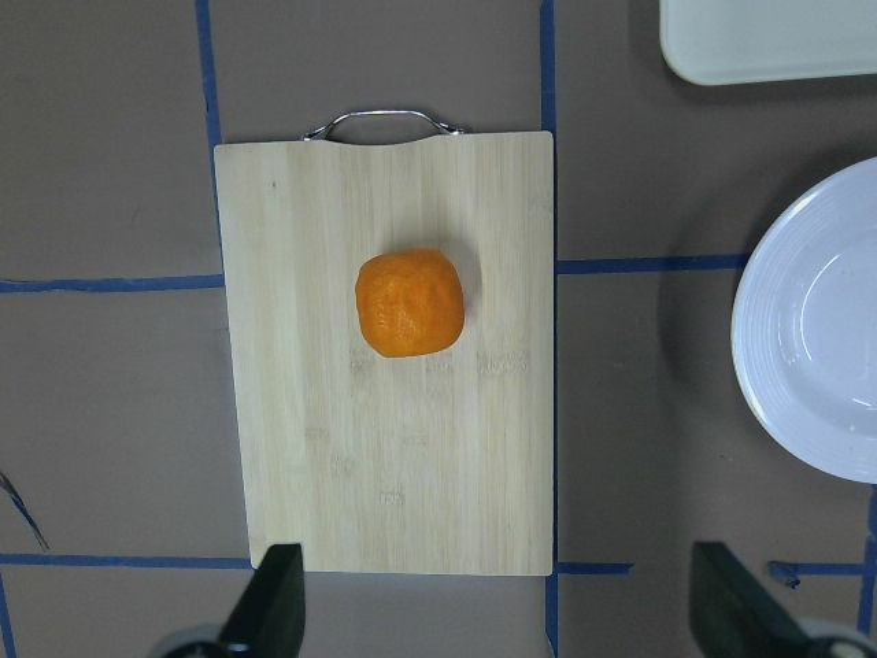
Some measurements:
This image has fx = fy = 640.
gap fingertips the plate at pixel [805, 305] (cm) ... 37
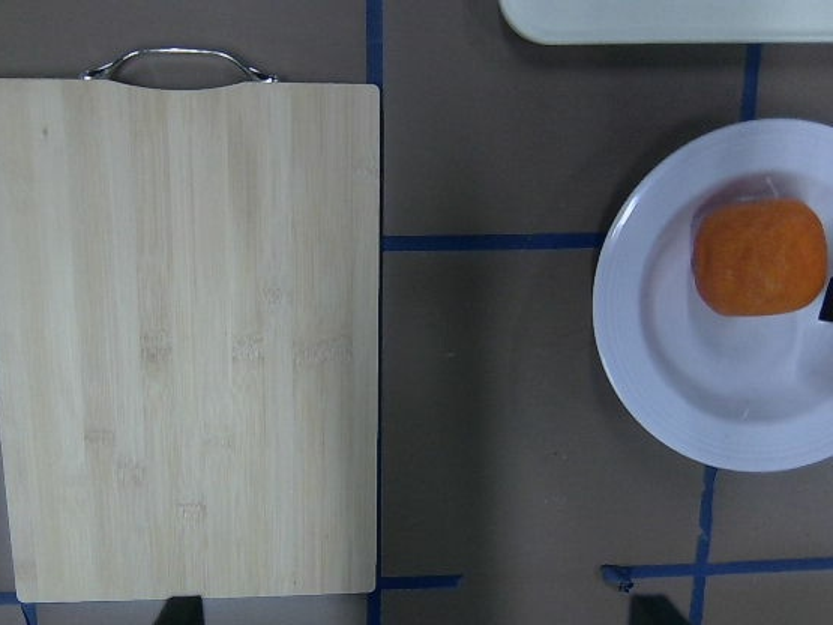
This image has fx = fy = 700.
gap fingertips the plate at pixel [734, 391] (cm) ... 40
